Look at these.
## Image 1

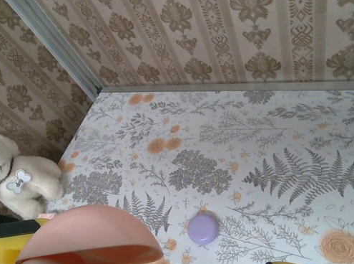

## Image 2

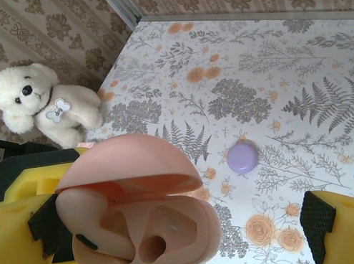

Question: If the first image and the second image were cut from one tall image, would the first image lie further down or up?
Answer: up

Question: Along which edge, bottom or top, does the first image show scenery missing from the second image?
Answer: top

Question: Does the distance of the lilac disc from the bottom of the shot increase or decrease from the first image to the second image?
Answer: increase

